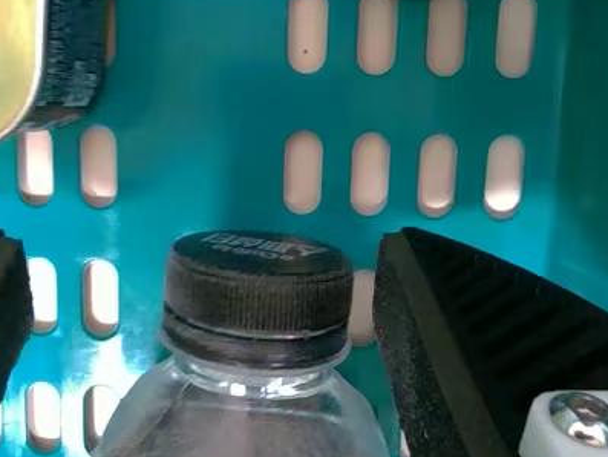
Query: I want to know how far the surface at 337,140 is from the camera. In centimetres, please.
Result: 16.2
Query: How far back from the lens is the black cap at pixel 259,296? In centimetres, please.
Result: 11.3
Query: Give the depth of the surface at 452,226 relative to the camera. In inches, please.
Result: 6.7
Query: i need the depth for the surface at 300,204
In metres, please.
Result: 0.165
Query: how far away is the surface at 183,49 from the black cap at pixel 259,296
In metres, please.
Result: 0.077
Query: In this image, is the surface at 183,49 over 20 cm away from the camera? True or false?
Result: False.
